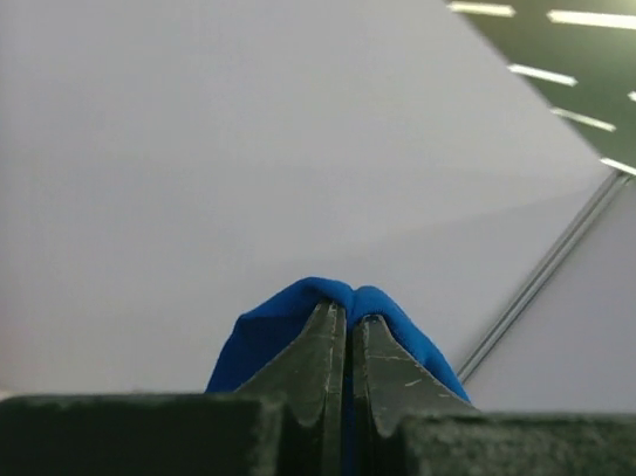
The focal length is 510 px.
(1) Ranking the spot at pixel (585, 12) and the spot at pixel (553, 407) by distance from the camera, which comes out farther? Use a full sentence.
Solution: Depth comparison of the spot at pixel (585, 12) and the spot at pixel (553, 407): the farther is the spot at pixel (585, 12).
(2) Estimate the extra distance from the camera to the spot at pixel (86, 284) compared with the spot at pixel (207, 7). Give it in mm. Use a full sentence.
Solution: From the viewpoint, the spot at pixel (86, 284) is farther than the spot at pixel (207, 7) by approximately 125 millimetres.
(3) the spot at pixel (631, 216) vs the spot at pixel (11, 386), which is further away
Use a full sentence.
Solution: Looking at the spot at pixel (631, 216) and the spot at pixel (11, 386), the one further back is the spot at pixel (631, 216).
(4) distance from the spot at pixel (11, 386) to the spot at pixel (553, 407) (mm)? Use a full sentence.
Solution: distance from the spot at pixel (11, 386) to the spot at pixel (553, 407) is roughly 1030 millimetres
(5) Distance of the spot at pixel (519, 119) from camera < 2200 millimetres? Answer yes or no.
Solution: Yes
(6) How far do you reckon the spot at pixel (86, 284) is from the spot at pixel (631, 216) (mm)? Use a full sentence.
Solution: The direct distance between the spot at pixel (86, 284) and the spot at pixel (631, 216) works out to 1073 millimetres.
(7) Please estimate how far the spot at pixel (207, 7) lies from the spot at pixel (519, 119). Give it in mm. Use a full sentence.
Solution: The spot at pixel (207, 7) and the spot at pixel (519, 119) sit about 593 millimetres from each other.
